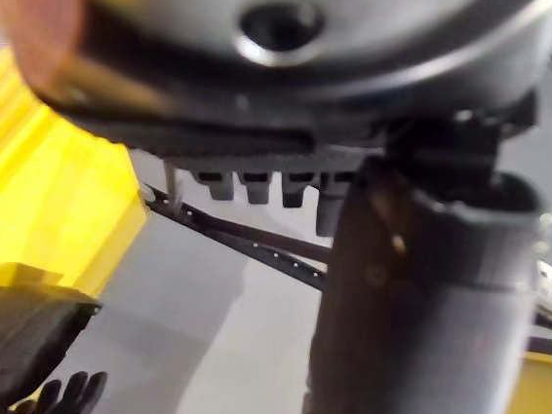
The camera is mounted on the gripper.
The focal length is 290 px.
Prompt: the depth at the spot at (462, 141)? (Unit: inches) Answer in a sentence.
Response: The camera is separated from the spot at (462, 141) by 2.0 inches.

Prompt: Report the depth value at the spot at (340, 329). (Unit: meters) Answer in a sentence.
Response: The distance from the camera to the spot at (340, 329) is 0.060 meters.

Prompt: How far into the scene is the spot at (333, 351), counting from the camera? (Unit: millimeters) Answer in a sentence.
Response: Seen from the camera, the spot at (333, 351) lies at a depth of 62 millimeters.

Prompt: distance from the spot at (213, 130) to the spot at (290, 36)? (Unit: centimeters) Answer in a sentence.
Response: The direct distance between the spot at (213, 130) and the spot at (290, 36) works out to 2.0 centimeters.

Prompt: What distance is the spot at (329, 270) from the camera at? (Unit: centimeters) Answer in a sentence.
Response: In this image, the depth of the spot at (329, 270) is roughly 6.6 centimeters.

